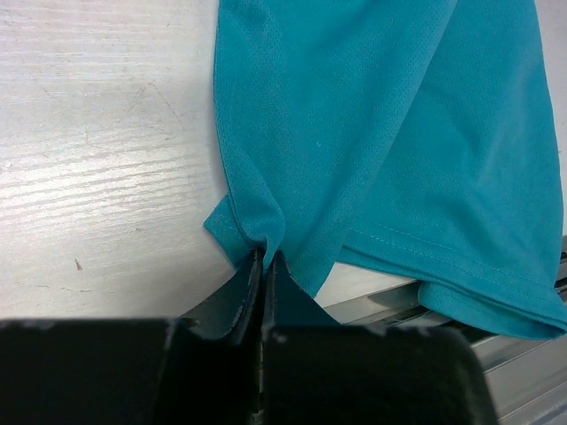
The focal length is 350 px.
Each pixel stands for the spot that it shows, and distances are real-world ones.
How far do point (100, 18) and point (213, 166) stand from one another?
0.07 metres

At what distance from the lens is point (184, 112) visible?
0.483 ft

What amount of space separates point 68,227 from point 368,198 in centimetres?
13.3

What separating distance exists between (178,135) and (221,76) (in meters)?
0.03

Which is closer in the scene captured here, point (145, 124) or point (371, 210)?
point (145, 124)

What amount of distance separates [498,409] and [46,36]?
29.0 cm

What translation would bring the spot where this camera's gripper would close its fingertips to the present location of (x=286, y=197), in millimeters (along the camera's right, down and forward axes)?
(7, -26, 9)

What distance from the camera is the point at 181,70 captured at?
5.82 inches

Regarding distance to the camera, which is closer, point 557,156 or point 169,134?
point 169,134

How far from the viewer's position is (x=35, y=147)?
0.13 m

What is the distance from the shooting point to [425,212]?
0.19m

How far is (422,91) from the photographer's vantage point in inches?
7.59

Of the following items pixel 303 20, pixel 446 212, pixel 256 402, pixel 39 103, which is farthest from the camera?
pixel 446 212

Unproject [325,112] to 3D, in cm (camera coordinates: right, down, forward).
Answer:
(2.1, -5.1, 16.8)

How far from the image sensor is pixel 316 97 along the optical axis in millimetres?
168

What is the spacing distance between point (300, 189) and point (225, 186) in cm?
3.4

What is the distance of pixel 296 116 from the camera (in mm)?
163

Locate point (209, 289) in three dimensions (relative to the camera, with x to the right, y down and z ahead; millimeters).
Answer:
(-30, 30, 146)

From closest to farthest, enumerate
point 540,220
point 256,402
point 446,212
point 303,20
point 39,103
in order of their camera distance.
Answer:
point 256,402 < point 39,103 < point 303,20 < point 446,212 < point 540,220

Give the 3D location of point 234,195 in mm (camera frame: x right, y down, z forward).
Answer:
(-20, -9, 148)

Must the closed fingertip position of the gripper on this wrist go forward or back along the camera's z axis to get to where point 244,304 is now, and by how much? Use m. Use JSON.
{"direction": "back", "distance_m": 0.063}

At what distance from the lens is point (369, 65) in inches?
6.80

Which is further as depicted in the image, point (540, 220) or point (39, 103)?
point (540, 220)

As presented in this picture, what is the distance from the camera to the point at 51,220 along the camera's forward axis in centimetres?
12.7

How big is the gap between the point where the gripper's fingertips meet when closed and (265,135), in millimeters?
54

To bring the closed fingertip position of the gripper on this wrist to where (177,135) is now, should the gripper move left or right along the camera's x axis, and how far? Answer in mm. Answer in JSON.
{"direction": "left", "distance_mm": 39}
